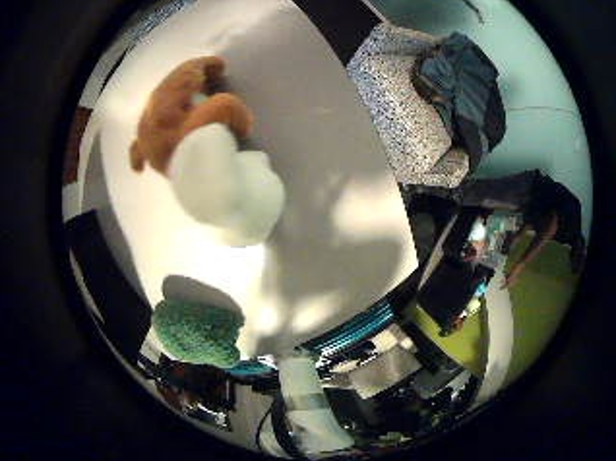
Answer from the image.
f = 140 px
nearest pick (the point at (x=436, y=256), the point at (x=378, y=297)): point at (x=378, y=297)
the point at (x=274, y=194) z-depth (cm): 10
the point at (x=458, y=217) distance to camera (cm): 62
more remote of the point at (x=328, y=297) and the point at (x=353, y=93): point at (x=328, y=297)
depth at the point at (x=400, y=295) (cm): 147
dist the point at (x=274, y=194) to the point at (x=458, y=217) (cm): 108
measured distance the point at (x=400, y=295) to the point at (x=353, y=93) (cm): 193
